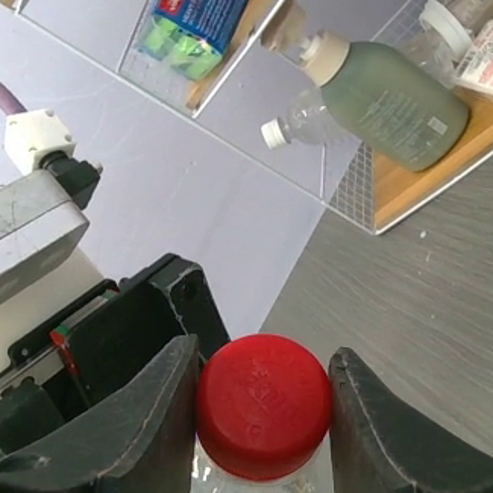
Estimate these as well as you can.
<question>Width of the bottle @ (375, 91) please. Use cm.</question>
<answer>8.0</answer>
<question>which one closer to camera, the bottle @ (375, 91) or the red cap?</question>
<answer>red cap</answer>
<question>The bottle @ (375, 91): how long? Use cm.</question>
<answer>17.1</answer>
